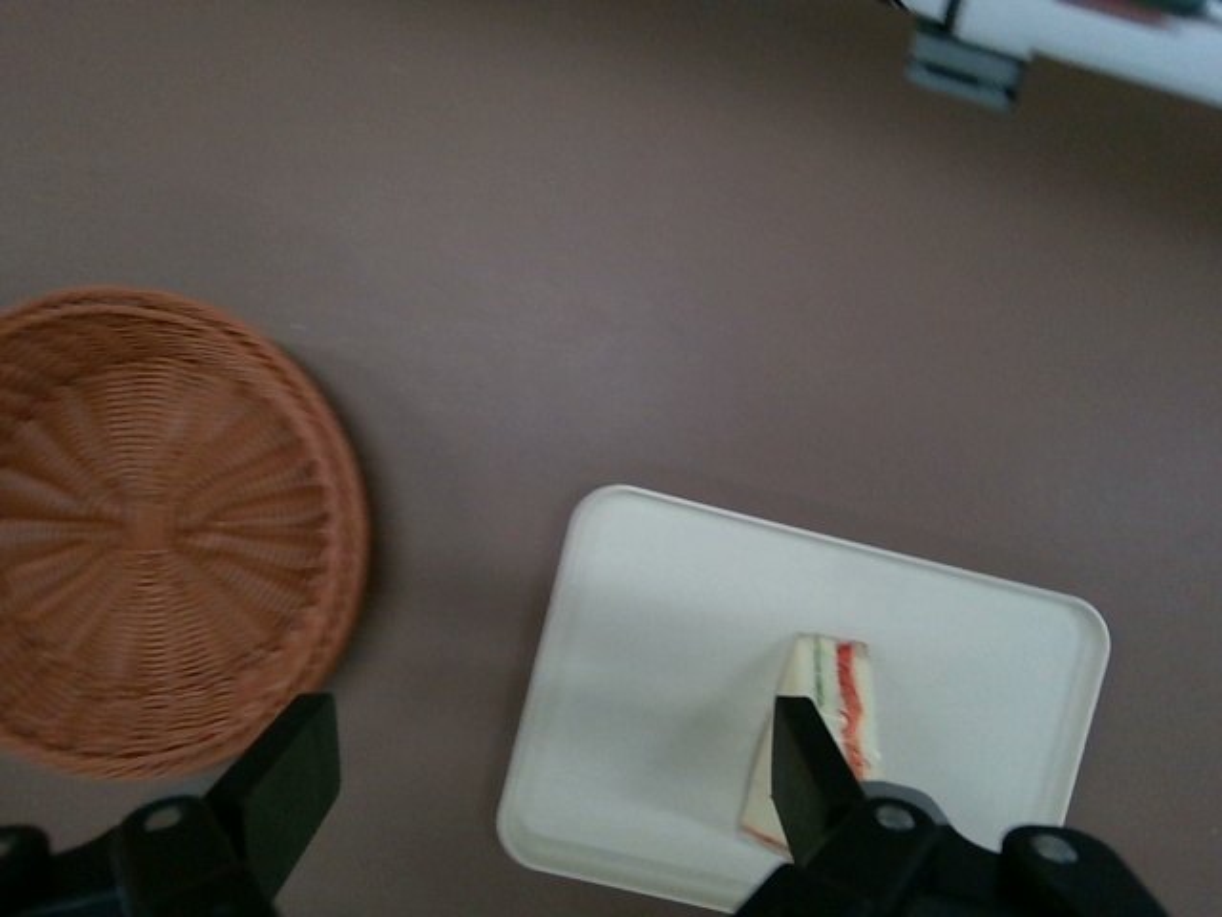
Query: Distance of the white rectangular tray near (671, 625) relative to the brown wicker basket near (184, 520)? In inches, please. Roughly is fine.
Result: 13 inches
